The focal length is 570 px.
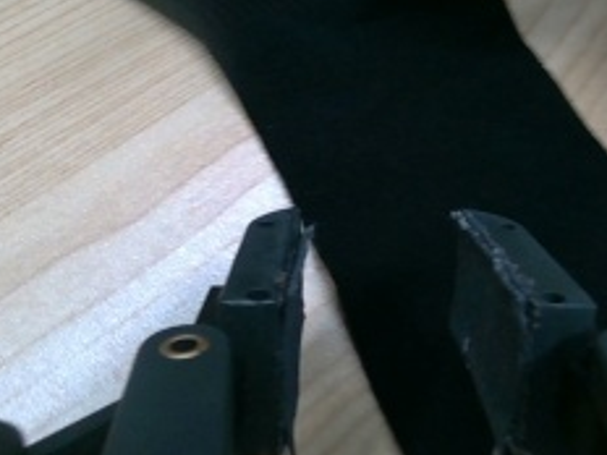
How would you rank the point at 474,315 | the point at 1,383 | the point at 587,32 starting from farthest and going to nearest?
1. the point at 587,32
2. the point at 1,383
3. the point at 474,315

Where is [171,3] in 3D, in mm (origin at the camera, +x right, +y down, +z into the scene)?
(-37, -63, 161)

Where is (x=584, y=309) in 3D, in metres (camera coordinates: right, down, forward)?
(0.035, 0.010, 0.069)

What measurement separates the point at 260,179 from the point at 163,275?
32 mm

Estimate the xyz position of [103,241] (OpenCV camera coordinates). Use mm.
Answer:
(-44, 3, 126)

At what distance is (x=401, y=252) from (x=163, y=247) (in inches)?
2.06

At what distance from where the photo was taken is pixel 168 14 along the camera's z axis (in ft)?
0.525

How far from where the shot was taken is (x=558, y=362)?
70mm

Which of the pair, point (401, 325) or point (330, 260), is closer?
point (401, 325)

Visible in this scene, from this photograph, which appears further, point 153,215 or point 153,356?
point 153,215

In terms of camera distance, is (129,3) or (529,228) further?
(129,3)

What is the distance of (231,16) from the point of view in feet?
0.520

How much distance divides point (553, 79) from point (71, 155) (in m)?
0.128

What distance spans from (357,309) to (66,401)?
58 millimetres

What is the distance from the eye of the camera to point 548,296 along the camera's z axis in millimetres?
71

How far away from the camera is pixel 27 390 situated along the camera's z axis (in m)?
0.110

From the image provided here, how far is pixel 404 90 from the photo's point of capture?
0.491 feet

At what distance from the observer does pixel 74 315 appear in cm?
11.8

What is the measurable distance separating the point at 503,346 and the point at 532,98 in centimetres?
9.7

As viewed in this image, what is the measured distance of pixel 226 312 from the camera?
0.240 ft

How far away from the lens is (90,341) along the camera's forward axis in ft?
0.379

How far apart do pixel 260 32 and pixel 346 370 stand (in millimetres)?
95

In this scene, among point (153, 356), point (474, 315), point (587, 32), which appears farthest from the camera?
point (587, 32)
